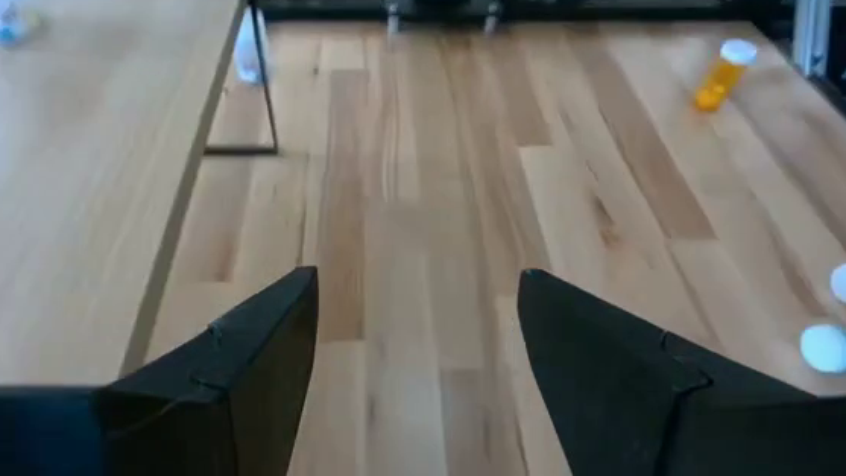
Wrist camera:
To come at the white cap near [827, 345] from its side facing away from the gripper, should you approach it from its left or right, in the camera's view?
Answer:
Right.
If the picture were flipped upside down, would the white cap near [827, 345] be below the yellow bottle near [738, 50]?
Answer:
No.
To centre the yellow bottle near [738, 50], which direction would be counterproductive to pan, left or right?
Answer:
Left.
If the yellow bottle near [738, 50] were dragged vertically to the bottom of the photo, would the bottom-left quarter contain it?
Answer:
No.
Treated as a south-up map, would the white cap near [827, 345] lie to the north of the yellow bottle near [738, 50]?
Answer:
Yes.
